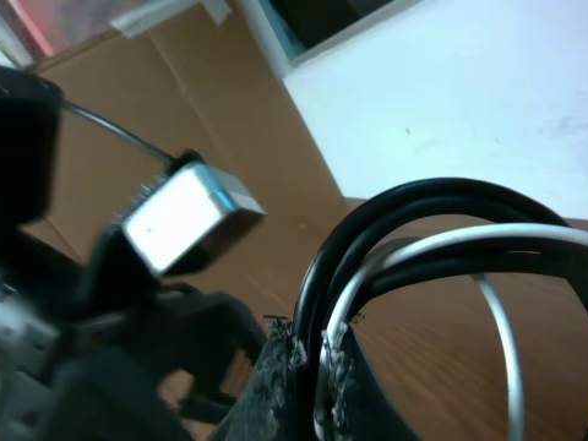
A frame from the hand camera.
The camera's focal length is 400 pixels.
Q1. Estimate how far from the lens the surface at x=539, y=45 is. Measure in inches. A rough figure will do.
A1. ~18 inches

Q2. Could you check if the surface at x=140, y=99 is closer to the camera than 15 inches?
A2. No

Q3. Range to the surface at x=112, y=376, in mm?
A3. ~120 millimetres

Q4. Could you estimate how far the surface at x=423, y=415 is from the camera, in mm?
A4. ~416 millimetres

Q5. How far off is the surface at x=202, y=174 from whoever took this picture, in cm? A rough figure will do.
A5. ~15 centimetres

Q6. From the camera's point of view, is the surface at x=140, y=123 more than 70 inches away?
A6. No

